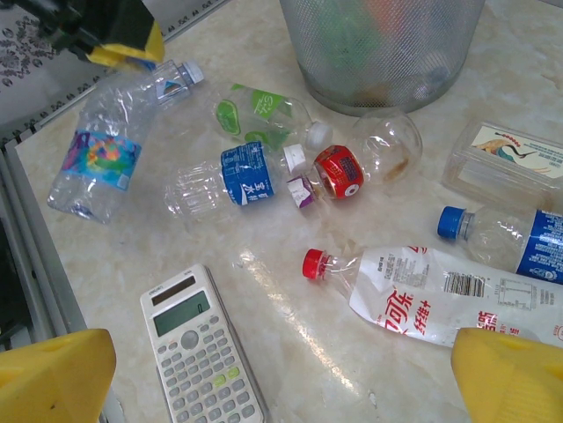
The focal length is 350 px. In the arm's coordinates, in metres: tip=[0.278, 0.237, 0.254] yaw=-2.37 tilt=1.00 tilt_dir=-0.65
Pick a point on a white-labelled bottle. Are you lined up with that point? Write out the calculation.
White-labelled bottle: at (423, 295)
Where the gripper would land, going straight down: (344, 395)
Gap right in the picture ≈ 0.076 m
Gap up in the picture ≈ 0.074 m
Picture right, in the arm's axes = (cos(yaw), sin(yaw)) = (cos(-2.37), sin(-2.37)) = (-0.717, -0.697)
Picture up, in the arm's axes = (-sin(yaw), cos(yaw)) = (0.697, -0.717)
Move = gap right × picture right + gap up × picture up = 0.076 × (-0.717, -0.697) + 0.074 × (0.697, -0.717) = (-0.003, -0.106) m
Goal = tip + move = (0.278, 0.237) + (-0.003, -0.106) = (0.275, 0.131) m
Distance to move = √((-0.003)² + (-0.106)²) = 0.106 m
Lined up (within 0.02 m)? 0.106 ≥ 0.02, so no
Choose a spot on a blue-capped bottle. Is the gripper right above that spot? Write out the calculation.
Blue-capped bottle: at (520, 239)
Where the gripper would land, going straight down: (344, 395)
Gap right in the picture ≈ 0.156 m
Gap up in the picture ≈ 0.108 m
Picture right, in the arm's axes = (cos(yaw), sin(yaw)) = (cos(-2.37), sin(-2.37)) = (-0.717, -0.697)
Picture up, in the arm's axes = (-sin(yaw), cos(yaw)) = (0.697, -0.717)
Move = gap right × picture right + gap up × picture up = 0.156 × (-0.717, -0.697) + 0.108 × (0.697, -0.717) = (-0.037, -0.186) m
Goal = tip + move = (0.278, 0.237) + (-0.037, -0.186) = (0.241, 0.051) m
Distance to move = √((-0.037)² + (-0.186)²) = 0.190 m
Lined up (within 0.02 m)? 0.190 ≥ 0.02, so no
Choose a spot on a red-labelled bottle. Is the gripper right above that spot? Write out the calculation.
Red-labelled bottle: at (340, 171)
Where the gripper would land, going straight down: (344, 395)
Gap right in the picture ≈ 0.018 m
Gap up in the picture ≈ 0.196 m
Picture right, in the arm's axes = (cos(yaw), sin(yaw)) = (cos(-2.37), sin(-2.37)) = (-0.717, -0.697)
Picture up, in the arm's axes = (-sin(yaw), cos(yaw)) = (0.697, -0.717)
Move = gap right × picture right + gap up × picture up = 0.018 × (-0.717, -0.697) + 0.196 × (0.697, -0.717) = (0.124, -0.153) m
Goal = tip + move = (0.278, 0.237) + (0.124, -0.153) = (0.402, 0.084) m
Distance to move = √(0.124² + (-0.153)²) = 0.197 m
Lined up (within 0.02 m)? 0.197 ≥ 0.02, so no
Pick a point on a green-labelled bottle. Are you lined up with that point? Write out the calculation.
Green-labelled bottle: at (260, 111)
Where the gripper would land, going straight down: (344, 395)
Gap right in the picture ≈ -0.064 m
Gap up in the picture ≈ 0.288 m
Picture right, in the arm's axes = (cos(yaw), sin(yaw)) = (cos(-2.37), sin(-2.37)) = (-0.717, -0.697)
Picture up, in the arm's axes = (-sin(yaw), cos(yaw)) = (0.697, -0.717)
Move = gap right × picture right + gap up × picture up = -0.064 × (-0.717, -0.697) + 0.288 × (0.697, -0.717) = (0.247, -0.162) m
Goal = tip + move = (0.278, 0.237) + (0.247, -0.162) = (0.525, 0.075) m
Distance to move = √(0.247² + (-0.162)²) = 0.295 m
Lined up (within 0.02 m)? 0.295 ≥ 0.02, so no
